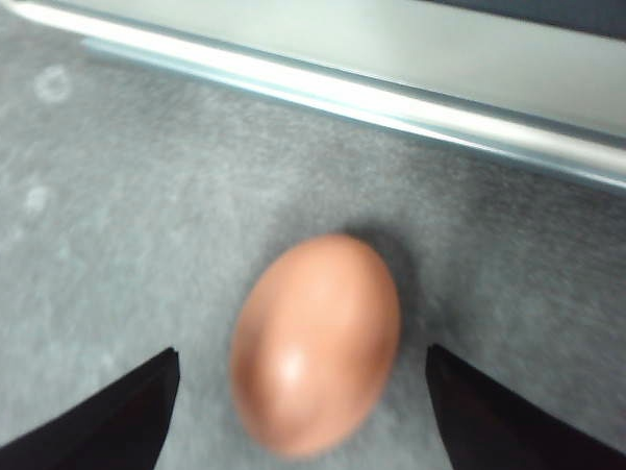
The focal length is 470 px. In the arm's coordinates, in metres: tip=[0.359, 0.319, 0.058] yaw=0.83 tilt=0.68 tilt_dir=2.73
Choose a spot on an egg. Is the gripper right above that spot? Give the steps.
Egg: at (317, 344)
Where the gripper would land: (304, 361)
Error right in the picture ≈ 0.004 m
Error up in the picture ≈ 0.004 m
Picture right, in the arm's axes = (cos(yaw), sin(yaw)) = (cos(0.83), sin(0.83)) = (0.675, 0.738)
Picture up, in the arm's axes = (-sin(yaw), cos(yaw)) = (-0.738, 0.675)
Move = error right × picture right + error up × picture up = 0.004 × (0.675, 0.738) + 0.004 × (-0.738, 0.675) = (0.000, 0.006) m
New position = tip + move = (0.359, 0.319) + (0.000, 0.006) = (0.359, 0.325) m
Distance to move = √(0.000² + 0.006²) = 0.006 m
Lined up (within 0.02 m)? 0.006 < 0.02, so yes
